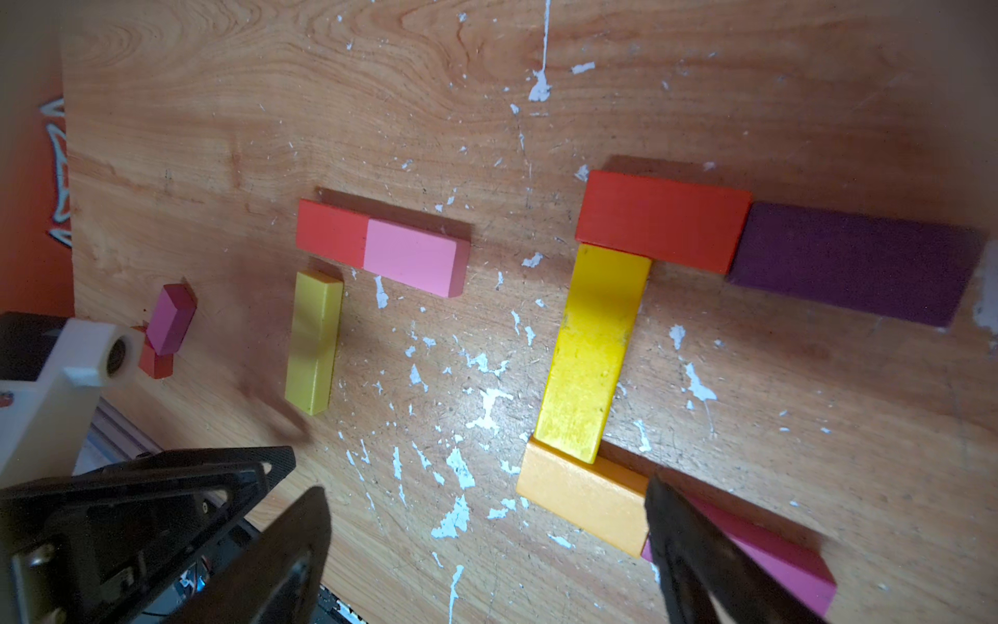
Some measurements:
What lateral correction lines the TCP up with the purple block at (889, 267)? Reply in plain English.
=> For the purple block at (889, 267): 127 mm right.
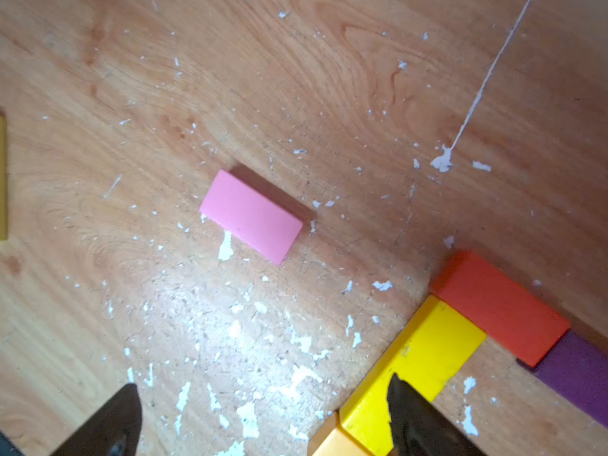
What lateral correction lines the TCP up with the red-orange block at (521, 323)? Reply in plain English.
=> For the red-orange block at (521, 323): 134 mm right.
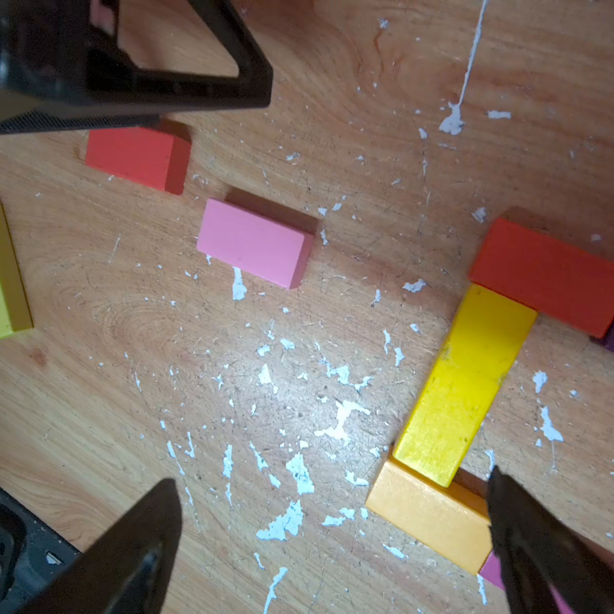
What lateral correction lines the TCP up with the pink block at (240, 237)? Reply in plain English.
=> For the pink block at (240, 237): 52 mm left.
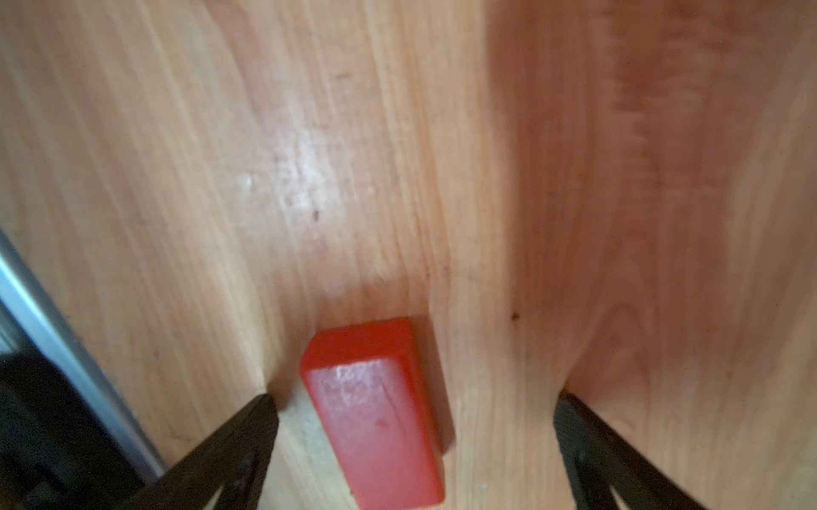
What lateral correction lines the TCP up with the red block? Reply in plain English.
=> For the red block: 13 mm left.
